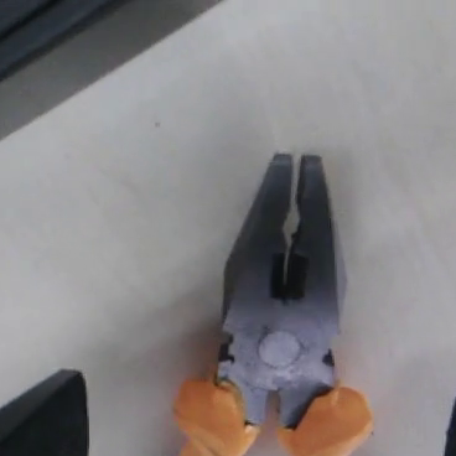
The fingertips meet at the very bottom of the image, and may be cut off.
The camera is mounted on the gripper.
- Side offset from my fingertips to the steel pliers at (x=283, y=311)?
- 0.4 cm right
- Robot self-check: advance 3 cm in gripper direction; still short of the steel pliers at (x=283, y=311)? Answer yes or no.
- no
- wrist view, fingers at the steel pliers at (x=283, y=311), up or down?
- up
